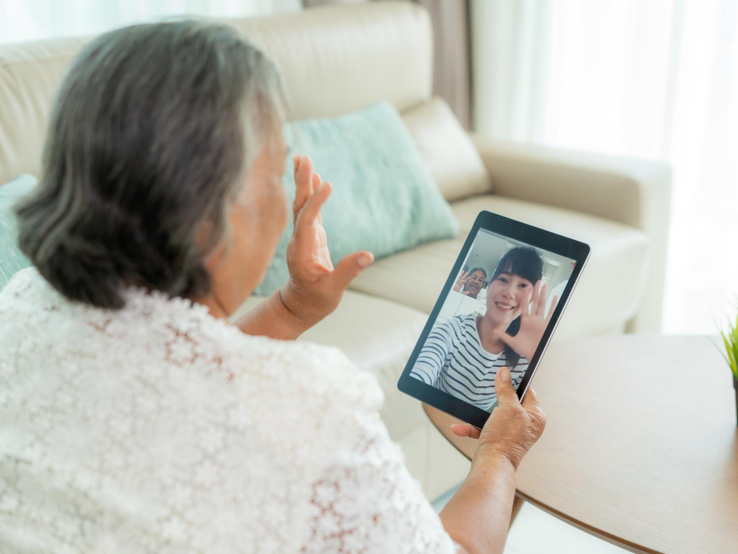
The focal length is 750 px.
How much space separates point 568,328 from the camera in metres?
1.90

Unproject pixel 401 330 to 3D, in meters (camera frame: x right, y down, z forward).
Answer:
(0.07, 0.11, 1.61)

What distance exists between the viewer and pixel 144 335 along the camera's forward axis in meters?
0.63

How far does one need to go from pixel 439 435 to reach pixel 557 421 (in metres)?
0.61

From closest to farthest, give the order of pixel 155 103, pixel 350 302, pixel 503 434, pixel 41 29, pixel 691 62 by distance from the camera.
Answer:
pixel 155 103 → pixel 503 434 → pixel 350 302 → pixel 41 29 → pixel 691 62

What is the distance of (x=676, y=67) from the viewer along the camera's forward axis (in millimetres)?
2655

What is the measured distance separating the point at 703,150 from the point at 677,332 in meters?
0.66

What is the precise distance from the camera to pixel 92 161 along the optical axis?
597 mm

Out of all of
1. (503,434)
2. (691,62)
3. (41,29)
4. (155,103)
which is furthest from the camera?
(691,62)

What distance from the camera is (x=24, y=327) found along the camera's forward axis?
0.68 m

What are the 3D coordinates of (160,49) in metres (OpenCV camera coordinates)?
(-0.17, -0.19, 0.62)

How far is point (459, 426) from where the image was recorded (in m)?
1.01

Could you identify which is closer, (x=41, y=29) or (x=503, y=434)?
(x=503, y=434)

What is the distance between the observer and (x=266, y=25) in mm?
2086

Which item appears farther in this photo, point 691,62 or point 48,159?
point 691,62

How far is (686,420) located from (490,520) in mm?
533

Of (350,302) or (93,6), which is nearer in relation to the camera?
(350,302)

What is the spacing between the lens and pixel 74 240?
0.61 metres

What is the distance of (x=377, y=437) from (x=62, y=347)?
0.28 m

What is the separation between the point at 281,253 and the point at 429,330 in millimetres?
725

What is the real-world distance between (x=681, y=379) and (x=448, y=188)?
1.20 metres

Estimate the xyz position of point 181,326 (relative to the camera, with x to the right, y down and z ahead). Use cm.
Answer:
(-16, 4, 63)

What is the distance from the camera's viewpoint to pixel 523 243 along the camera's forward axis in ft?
3.30
